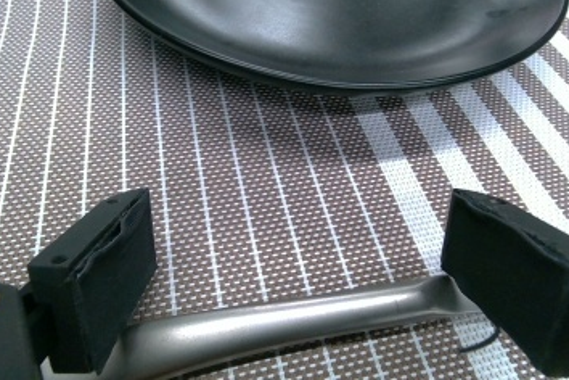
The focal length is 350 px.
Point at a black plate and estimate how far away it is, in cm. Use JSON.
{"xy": [322, 42], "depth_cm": 15.1}
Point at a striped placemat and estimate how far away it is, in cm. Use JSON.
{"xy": [299, 182], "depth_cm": 12.0}
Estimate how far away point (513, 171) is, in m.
0.13
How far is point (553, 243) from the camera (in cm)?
6.2
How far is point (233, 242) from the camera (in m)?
0.11
